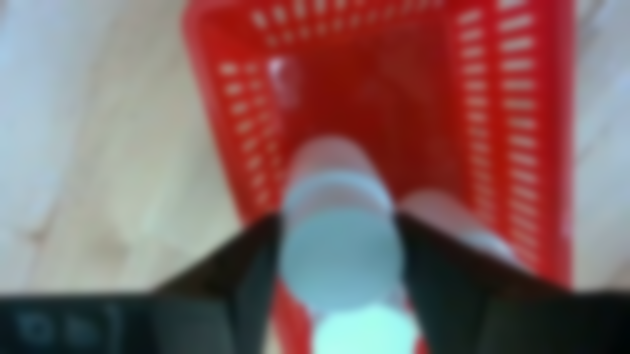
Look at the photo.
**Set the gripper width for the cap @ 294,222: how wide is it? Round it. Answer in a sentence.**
That'd be about 0.03 metres.

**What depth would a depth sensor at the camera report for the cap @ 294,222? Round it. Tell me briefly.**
About 0.09 metres from the camera.

